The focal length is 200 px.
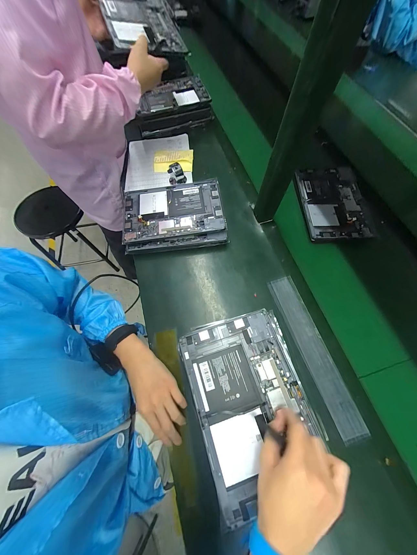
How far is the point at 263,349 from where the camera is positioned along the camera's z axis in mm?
341

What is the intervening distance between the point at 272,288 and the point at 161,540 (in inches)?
47.38

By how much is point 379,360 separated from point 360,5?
55.8cm

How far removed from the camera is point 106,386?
351 millimetres

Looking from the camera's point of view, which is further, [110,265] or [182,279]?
[110,265]

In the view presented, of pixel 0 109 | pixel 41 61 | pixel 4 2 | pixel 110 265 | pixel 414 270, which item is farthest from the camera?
pixel 110 265

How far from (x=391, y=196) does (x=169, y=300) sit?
0.977 meters

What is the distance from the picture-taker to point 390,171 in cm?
75.3

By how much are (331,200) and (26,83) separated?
0.714 metres

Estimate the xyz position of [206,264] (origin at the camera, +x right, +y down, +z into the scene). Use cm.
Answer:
(-0.4, -3.3, 49.7)

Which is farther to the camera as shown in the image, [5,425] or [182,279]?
[182,279]

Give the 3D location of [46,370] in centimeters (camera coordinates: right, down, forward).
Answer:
(-19.8, 11.4, 24.0)

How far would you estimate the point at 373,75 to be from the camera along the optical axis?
1090 mm

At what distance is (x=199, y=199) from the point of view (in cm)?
53.0

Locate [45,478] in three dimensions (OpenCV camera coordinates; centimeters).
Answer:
(-16.2, 20.0, 19.5)

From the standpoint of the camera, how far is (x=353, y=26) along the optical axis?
0.231m

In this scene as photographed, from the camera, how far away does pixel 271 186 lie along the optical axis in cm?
44.3

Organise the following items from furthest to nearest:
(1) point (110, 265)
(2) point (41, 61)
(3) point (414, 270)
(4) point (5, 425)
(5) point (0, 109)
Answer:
(1) point (110, 265) > (3) point (414, 270) > (5) point (0, 109) > (2) point (41, 61) > (4) point (5, 425)

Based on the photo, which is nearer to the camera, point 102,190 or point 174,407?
point 174,407

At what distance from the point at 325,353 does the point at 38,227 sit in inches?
55.24

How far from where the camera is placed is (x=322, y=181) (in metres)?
0.586

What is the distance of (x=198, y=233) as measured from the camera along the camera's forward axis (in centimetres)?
48.9

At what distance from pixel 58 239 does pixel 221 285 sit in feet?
5.522
